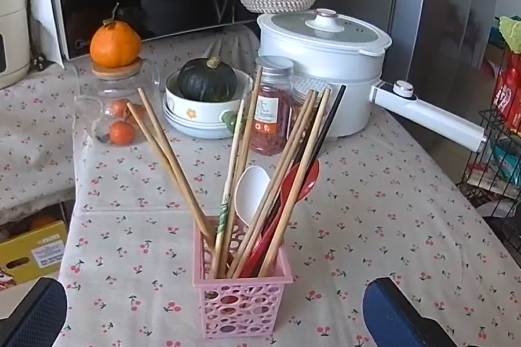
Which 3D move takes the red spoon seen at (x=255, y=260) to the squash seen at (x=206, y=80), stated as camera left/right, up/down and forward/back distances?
Left: 5.1 cm, up: 23.2 cm and forward: 25.6 cm.
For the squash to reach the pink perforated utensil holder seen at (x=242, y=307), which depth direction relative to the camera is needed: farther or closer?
Closer.
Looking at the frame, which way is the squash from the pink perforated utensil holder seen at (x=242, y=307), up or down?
Up.
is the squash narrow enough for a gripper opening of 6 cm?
Nope.
